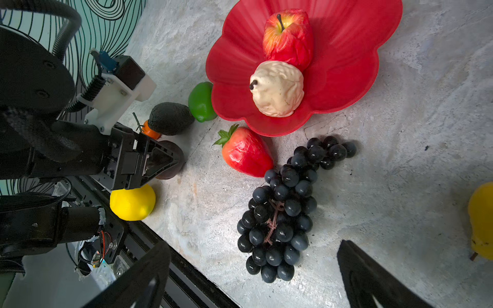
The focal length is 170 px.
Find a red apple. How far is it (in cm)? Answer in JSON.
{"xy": [288, 34], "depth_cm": 20.8}
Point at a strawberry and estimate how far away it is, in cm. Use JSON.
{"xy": [247, 155], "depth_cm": 22.5}
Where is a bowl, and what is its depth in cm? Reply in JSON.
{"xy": [353, 26], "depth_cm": 22.8}
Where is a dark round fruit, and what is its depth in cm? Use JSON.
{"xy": [338, 152], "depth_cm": 19.1}
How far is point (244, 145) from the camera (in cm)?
22.4
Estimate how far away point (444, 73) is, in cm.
19.2
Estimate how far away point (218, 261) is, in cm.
25.0
